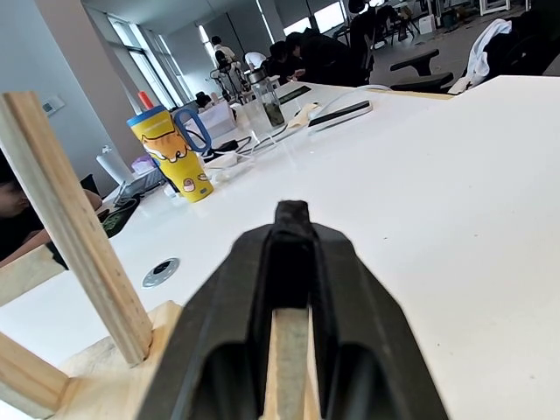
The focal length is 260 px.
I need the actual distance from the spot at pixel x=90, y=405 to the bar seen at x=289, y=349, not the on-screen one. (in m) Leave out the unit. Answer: 0.220
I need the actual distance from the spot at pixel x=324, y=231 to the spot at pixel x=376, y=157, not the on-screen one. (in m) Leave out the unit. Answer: 0.350
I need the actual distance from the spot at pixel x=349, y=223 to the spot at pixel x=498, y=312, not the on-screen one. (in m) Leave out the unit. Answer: 0.156
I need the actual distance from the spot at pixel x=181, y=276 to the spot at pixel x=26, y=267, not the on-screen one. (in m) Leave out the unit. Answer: 0.175
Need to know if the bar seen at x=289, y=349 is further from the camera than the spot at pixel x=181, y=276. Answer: No.
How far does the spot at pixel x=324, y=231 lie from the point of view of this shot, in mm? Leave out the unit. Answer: 87
